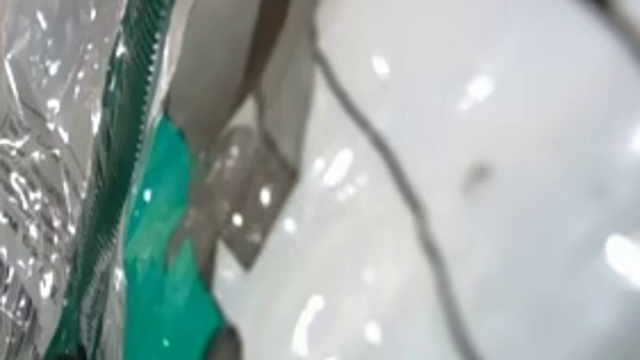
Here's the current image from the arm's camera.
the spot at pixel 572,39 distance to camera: 5 cm
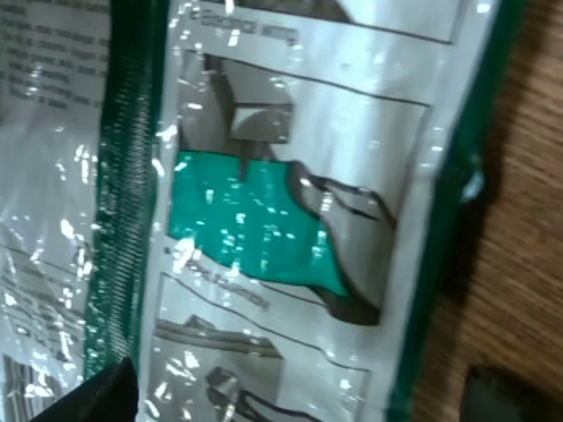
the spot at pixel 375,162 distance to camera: 8 cm
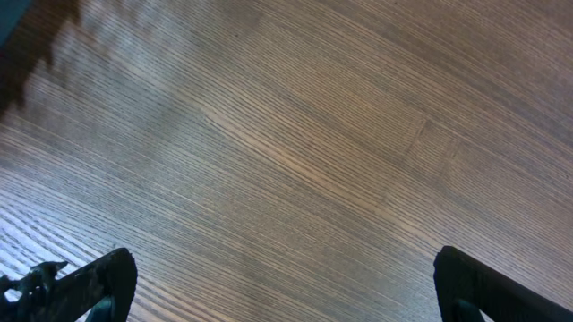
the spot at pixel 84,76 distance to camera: 22 cm
